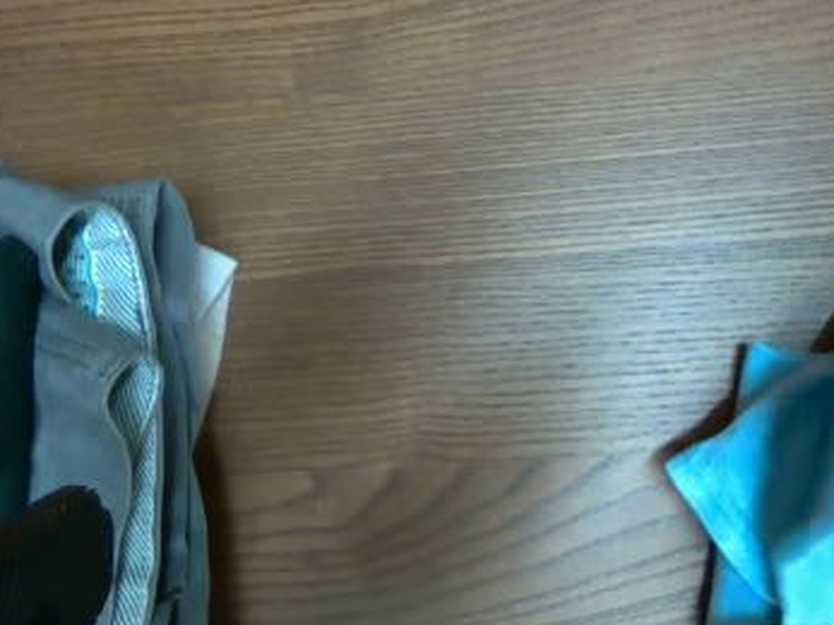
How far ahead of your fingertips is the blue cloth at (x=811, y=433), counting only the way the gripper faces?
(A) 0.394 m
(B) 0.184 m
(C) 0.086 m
B
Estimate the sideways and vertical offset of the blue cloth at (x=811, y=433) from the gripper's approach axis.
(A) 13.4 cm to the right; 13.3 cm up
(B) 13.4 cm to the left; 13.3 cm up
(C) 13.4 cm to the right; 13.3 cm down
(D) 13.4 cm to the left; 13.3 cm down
C
